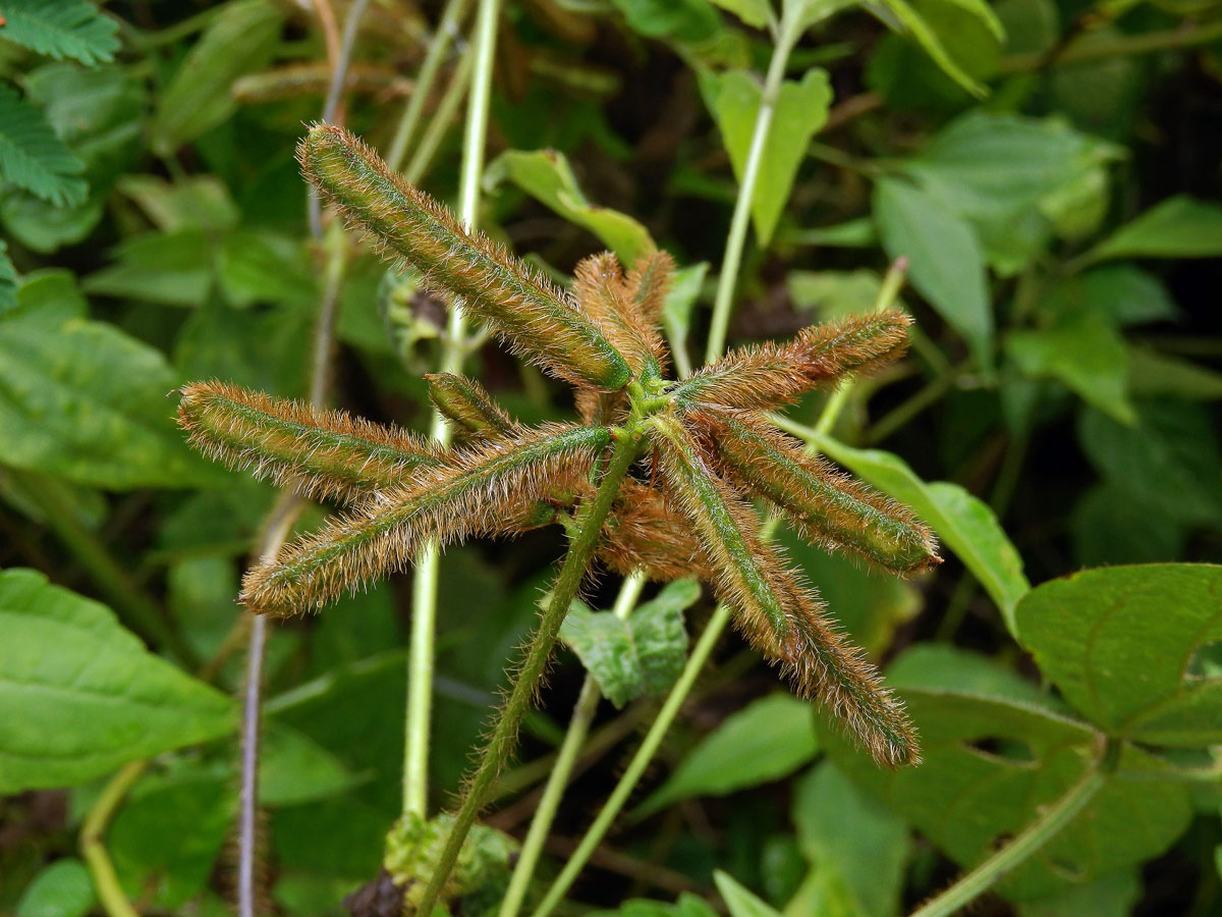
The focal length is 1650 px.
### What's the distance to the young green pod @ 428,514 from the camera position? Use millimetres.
About 112 mm.

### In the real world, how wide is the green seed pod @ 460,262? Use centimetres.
About 0.5 cm.

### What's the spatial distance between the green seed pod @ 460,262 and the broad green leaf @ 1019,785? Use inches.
About 3.7 in.

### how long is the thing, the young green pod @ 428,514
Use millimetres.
About 27 mm.

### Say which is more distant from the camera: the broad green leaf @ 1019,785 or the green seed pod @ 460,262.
The broad green leaf.

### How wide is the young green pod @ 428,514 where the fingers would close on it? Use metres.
About 0.005 m.

